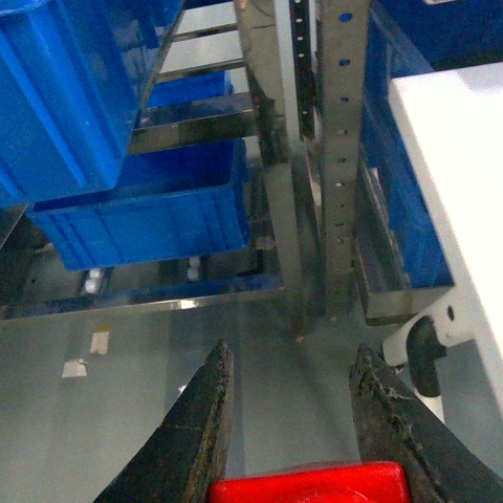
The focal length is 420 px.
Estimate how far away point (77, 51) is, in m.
0.319
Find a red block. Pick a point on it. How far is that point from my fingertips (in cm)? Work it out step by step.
Where the fingertips would meet: pixel (289, 354), depth ≈ 10.1 cm
Red block: pixel (308, 486), depth ≈ 6.5 cm
Forward = object depth - fingertip depth = 6.5 - 10.1 = -3.6 cm
Right of the fingertips ≈ 0.0 cm
Down from the fingertips ≈ 1.2 cm
Distance = √(forward² + right² + down²) = √((-3.6)² + 0.0² + 1.2²) = 3.8 cm
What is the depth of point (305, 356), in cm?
104.3
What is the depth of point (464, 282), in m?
0.285
